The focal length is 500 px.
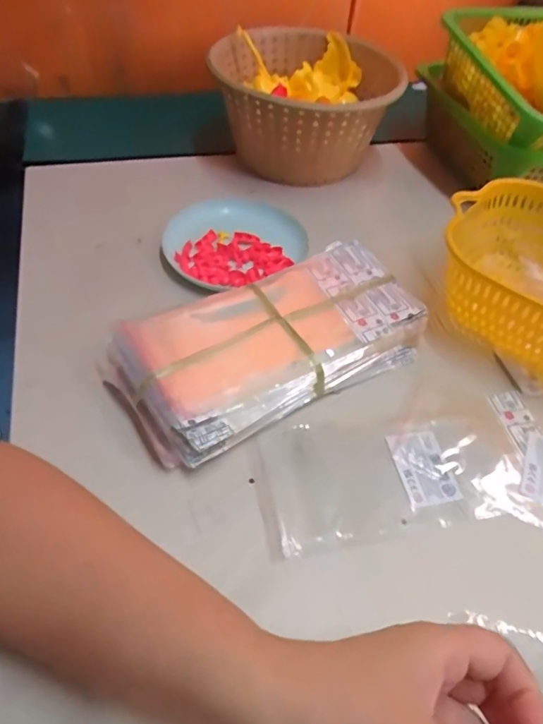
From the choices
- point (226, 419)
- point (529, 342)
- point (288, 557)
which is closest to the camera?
point (288, 557)

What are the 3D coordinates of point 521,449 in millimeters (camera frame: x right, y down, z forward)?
(198, 69, 397)

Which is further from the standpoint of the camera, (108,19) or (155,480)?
(108,19)

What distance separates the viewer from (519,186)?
1.649 ft

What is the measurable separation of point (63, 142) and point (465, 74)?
0.582m

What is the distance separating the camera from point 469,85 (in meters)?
0.558

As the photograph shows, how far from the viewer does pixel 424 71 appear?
645 mm

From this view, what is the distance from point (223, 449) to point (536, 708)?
0.228 meters

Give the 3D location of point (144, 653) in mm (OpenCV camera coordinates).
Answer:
(-57, 132, 228)

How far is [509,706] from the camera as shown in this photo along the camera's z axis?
22.9 centimetres

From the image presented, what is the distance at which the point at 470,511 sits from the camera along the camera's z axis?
1.187 ft

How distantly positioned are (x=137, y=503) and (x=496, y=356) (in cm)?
33.6

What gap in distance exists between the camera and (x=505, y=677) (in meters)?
0.234

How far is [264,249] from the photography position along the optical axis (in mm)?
520

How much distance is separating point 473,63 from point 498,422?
0.391 meters

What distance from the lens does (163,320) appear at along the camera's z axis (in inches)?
16.31

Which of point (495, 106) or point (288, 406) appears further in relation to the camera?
point (495, 106)

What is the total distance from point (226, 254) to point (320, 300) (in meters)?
0.129

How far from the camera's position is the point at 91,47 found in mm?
684

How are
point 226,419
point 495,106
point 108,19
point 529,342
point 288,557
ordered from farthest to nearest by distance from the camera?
point 108,19 → point 495,106 → point 529,342 → point 226,419 → point 288,557

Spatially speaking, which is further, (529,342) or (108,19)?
(108,19)

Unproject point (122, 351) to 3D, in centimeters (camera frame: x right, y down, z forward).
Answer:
(-12.2, -0.8, 41.1)

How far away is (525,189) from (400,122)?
1.382 feet
